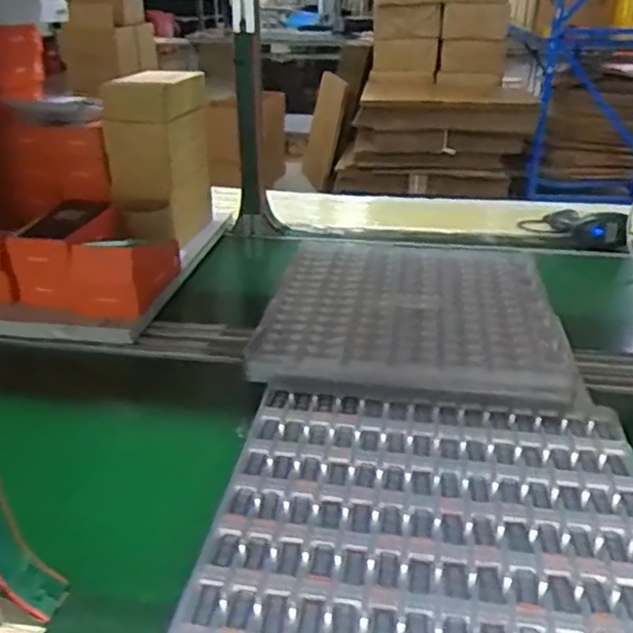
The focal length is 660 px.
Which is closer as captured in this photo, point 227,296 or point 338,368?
point 338,368

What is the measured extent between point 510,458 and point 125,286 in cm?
62.8

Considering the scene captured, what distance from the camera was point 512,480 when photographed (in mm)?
640

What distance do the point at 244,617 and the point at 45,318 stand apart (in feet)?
2.288

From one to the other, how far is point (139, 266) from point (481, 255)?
0.535 m

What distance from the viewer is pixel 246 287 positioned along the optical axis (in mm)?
1284

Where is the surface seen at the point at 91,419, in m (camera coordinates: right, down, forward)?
(-0.370, 0.169, 1.089)

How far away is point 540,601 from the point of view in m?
0.519

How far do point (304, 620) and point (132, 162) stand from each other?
2.746 feet

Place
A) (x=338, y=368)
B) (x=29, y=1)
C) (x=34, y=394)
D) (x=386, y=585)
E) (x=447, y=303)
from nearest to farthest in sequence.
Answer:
1. (x=386, y=585)
2. (x=338, y=368)
3. (x=447, y=303)
4. (x=34, y=394)
5. (x=29, y=1)

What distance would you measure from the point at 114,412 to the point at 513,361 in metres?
0.653

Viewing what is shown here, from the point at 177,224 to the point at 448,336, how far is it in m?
0.586

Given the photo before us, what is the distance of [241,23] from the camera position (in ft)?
3.792

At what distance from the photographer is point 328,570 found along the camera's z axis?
1.788ft

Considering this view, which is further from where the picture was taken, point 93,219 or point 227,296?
point 227,296

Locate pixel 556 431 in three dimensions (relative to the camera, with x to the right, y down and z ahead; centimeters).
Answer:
(25.9, 12.4, 71.4)

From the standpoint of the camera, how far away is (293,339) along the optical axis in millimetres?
846

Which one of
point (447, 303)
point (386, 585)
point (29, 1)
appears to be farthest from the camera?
point (29, 1)

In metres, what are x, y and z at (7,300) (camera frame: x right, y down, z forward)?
(-0.507, -0.026, 1.086)

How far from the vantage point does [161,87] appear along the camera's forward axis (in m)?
1.159

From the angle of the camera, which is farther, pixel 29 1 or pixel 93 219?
pixel 29 1

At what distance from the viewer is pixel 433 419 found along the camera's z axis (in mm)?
730

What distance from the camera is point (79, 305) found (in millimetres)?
1044
